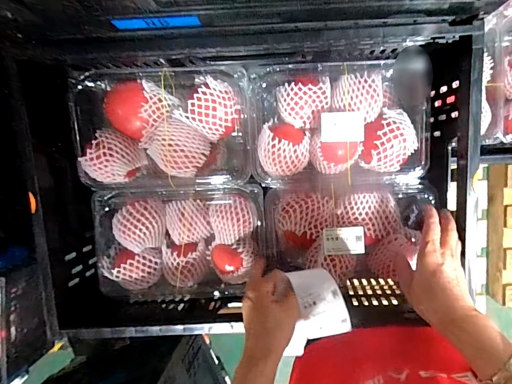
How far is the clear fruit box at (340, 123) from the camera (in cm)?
49.5
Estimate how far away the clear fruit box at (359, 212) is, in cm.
49.6
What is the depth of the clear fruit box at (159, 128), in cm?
51.7
